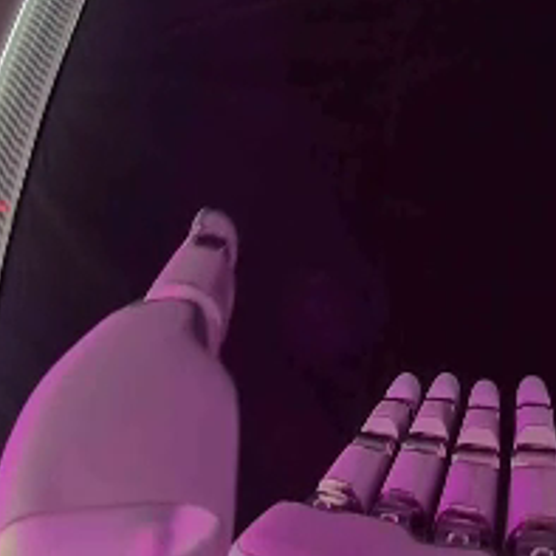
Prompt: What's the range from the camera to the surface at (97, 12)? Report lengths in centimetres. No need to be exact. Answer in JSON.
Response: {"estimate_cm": 136}

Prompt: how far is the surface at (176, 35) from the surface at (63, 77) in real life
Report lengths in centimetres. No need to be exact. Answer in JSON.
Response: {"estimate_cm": 66}

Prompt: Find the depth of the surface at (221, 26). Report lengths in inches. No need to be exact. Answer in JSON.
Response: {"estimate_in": 39}

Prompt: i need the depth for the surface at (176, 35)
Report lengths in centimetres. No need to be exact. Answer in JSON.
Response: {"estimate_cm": 107}

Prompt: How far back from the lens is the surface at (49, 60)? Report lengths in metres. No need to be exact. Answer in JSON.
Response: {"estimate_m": 1.38}

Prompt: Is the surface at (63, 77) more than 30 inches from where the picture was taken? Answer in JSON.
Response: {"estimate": true}

